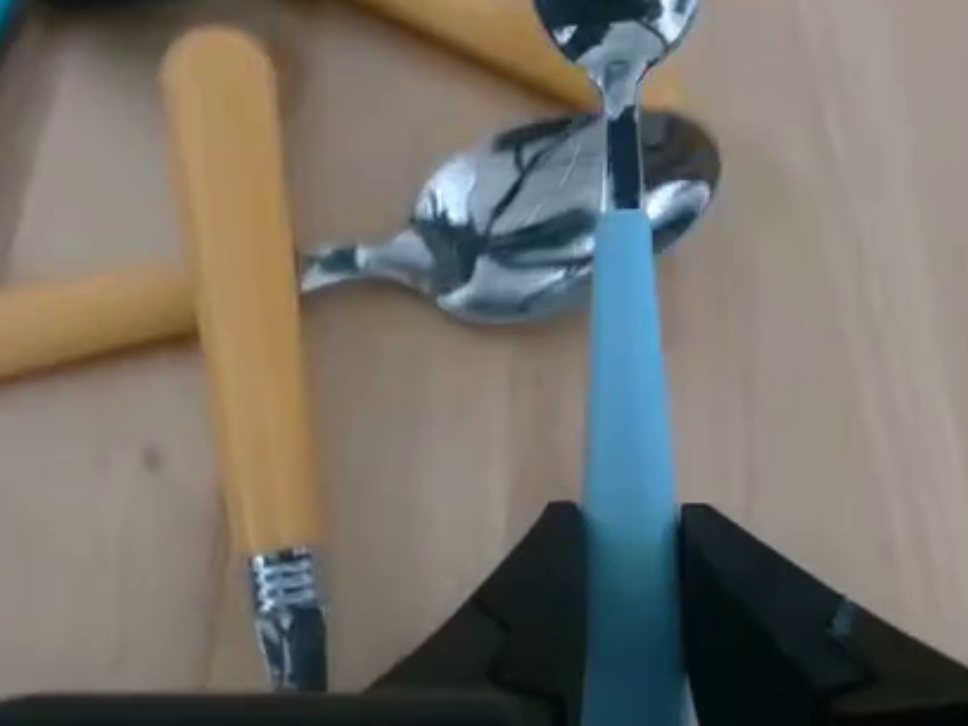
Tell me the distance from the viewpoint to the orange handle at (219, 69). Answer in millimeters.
136 millimeters
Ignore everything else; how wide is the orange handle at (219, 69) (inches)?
0.6 inches
